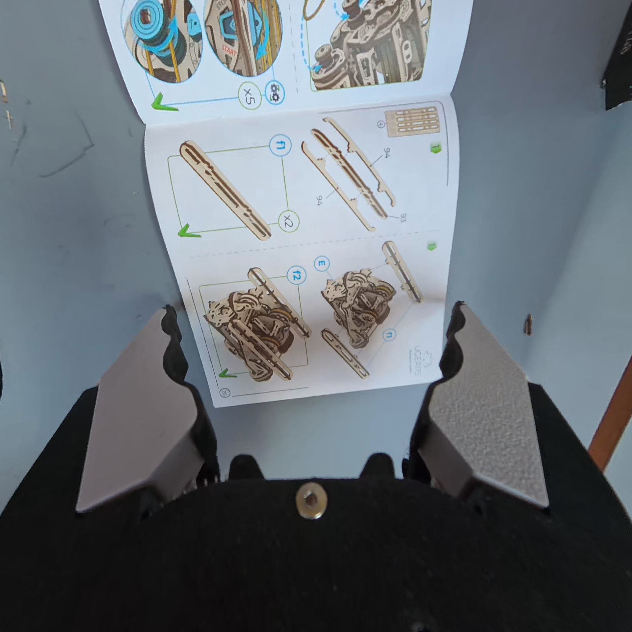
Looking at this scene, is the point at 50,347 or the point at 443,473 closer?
the point at 443,473

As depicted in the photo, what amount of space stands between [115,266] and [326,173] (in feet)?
0.39

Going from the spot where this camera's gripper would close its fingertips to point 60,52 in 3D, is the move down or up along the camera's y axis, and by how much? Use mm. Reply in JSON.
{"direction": "up", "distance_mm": 100}

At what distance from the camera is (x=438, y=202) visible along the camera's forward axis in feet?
0.42

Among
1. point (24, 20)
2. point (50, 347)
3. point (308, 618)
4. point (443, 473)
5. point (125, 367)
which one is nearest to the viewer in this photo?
point (308, 618)

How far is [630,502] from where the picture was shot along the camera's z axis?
0.657 ft

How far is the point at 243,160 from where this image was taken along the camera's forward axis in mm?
123

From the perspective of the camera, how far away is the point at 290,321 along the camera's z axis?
5.82 inches

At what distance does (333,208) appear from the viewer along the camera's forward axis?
0.13 m

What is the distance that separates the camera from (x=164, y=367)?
0.282 ft

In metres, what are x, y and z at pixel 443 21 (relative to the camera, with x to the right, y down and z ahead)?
(0.050, -0.115, 0.104)

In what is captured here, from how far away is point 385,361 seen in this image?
15.8cm

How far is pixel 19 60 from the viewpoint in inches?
4.48

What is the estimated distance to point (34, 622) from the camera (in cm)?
4.0

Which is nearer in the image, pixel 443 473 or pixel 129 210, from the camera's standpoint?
pixel 443 473

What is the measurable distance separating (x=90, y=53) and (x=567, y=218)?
0.24 m

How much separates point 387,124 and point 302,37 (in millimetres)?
47

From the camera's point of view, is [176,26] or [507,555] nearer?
[507,555]

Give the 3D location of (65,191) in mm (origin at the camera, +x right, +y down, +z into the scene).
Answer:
(-121, -60, 128)

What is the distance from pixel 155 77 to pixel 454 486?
0.19 m

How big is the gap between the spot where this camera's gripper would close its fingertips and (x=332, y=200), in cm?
5.0

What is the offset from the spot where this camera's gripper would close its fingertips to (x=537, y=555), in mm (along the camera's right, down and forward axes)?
(40, 55, -107)

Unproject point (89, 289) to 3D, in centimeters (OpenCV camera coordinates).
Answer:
(-12.0, -1.4, 14.1)

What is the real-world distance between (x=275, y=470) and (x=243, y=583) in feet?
0.50

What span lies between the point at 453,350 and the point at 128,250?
0.16m

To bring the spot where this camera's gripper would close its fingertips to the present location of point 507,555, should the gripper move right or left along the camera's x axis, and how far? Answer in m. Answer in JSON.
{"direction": "right", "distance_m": 0.033}

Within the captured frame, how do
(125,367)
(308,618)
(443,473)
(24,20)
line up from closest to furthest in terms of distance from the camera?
(308,618) → (443,473) → (125,367) → (24,20)
